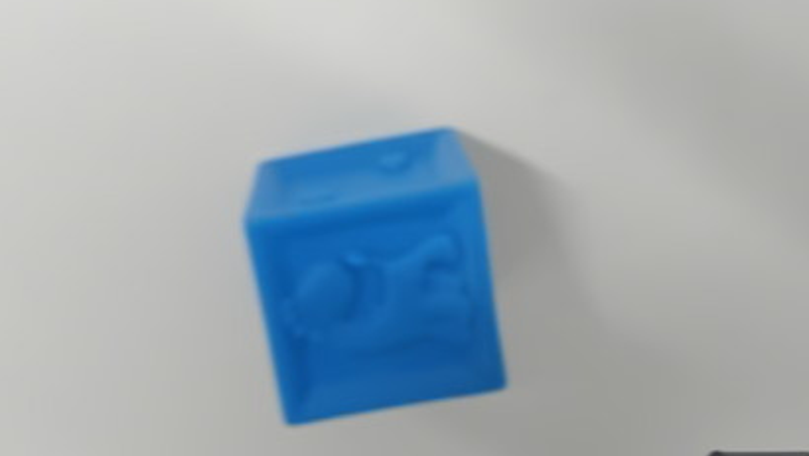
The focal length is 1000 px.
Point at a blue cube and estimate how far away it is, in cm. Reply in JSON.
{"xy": [367, 235], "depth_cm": 22.6}
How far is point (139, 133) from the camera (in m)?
0.266
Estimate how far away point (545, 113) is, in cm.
26.5
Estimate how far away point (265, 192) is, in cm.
24.0
